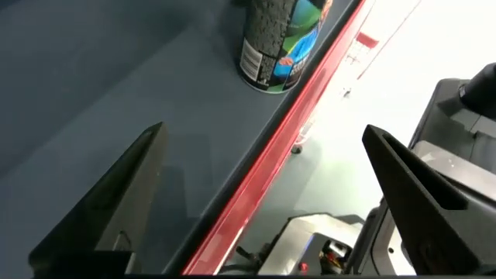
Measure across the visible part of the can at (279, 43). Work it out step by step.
Actual size ≈ 5.9 cm
Edge pixels: (243, 38), (312, 48)
Apparent size = √((312 - 243)² + (48 - 38)²) = 70 px
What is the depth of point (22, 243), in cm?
16.8
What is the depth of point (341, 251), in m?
0.957
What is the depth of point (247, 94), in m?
0.246
